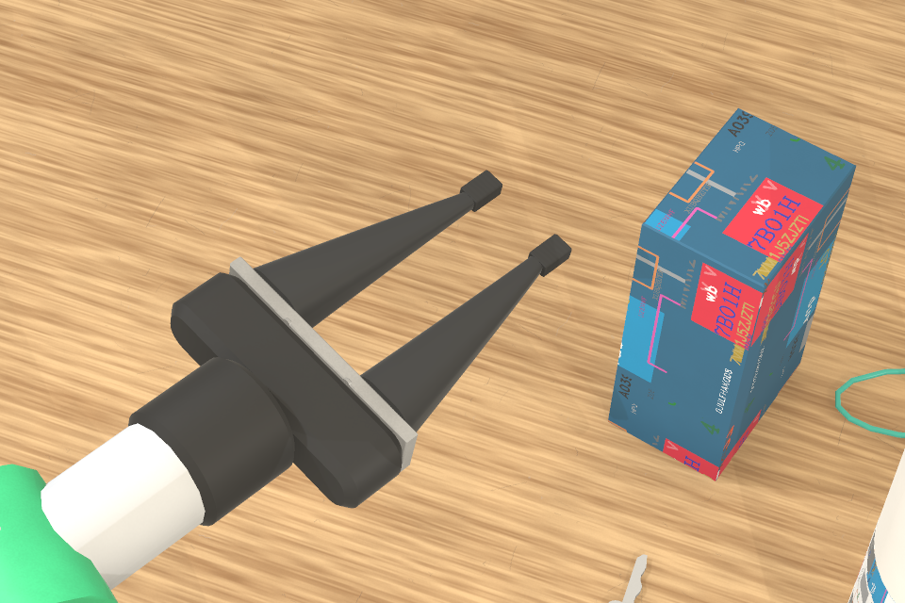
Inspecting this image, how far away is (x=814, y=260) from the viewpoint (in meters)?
1.005

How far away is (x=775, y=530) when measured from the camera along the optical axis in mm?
1040

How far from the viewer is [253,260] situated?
1133 mm

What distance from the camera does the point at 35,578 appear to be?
0.714 metres

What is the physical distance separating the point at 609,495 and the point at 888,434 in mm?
150

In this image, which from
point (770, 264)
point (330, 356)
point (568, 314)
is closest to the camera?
point (330, 356)

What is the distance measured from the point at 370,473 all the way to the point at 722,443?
11.81 inches

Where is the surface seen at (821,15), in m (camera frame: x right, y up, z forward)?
(0.222, 0.172, 1.272)

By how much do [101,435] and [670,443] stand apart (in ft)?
0.935

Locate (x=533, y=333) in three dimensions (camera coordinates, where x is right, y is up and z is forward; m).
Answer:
(0.042, -0.017, 1.111)

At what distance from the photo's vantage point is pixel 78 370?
1.083m

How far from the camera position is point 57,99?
120.2 cm

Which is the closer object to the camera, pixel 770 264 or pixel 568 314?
pixel 770 264

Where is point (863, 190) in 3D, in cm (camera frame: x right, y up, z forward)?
(23.0, 6.2, 118.4)

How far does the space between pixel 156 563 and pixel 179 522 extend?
26.1 centimetres

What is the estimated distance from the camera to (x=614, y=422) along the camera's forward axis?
3.520 feet

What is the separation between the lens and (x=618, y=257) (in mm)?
1146

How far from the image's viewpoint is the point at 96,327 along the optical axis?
43.33 inches

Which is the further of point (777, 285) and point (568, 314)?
point (568, 314)

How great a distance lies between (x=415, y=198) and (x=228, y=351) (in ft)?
1.264

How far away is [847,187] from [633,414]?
6.27 inches

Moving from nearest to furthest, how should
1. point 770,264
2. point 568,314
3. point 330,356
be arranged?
point 330,356, point 770,264, point 568,314
